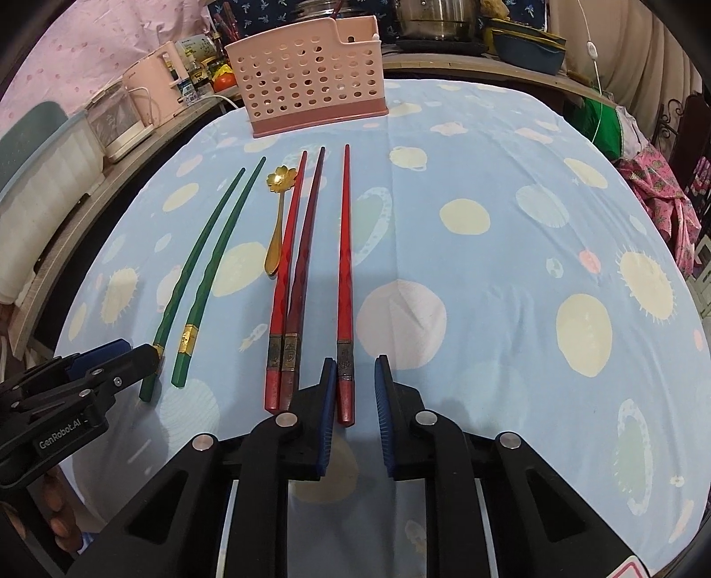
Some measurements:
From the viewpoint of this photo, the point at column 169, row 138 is 39.5 centimetres away.
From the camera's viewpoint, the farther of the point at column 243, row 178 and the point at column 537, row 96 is the point at column 537, row 96.
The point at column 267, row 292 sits 16.0 centimetres from the camera.
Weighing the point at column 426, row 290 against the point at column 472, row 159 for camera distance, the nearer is the point at column 426, row 290.
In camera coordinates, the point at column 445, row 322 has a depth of 13.3 centimetres.
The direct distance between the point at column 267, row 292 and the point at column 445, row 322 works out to 10.3 centimetres.
